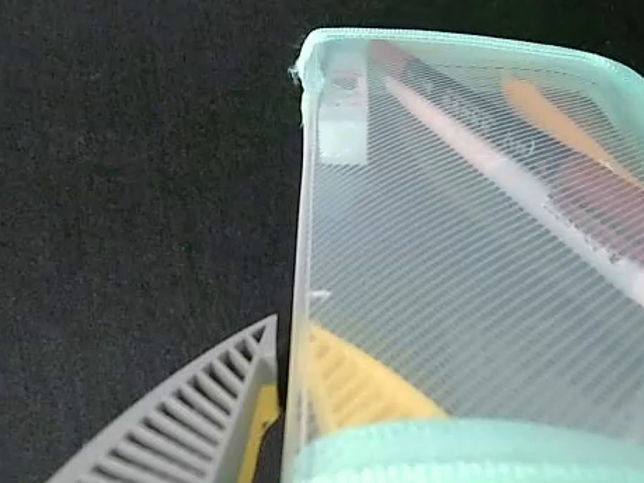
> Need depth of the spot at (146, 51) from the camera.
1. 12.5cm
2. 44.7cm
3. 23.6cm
3
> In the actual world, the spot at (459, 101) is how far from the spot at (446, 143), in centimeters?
1.8cm.
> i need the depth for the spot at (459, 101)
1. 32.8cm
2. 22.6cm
2
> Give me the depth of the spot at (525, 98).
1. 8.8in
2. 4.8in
1
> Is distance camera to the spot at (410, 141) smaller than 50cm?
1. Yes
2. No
1
